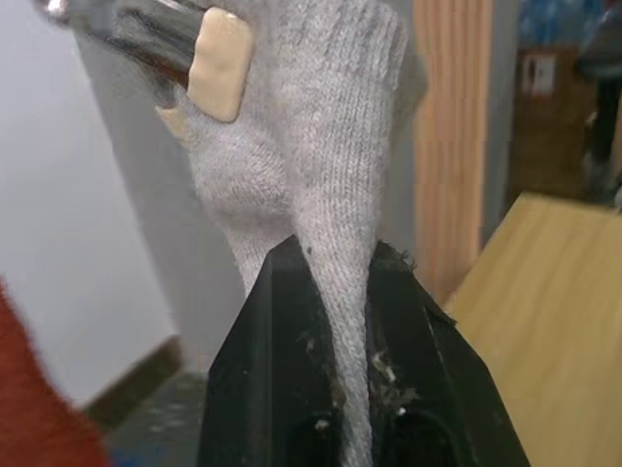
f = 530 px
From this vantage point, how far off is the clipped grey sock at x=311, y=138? 0.079 metres.
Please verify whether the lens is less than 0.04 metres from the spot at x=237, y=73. No.
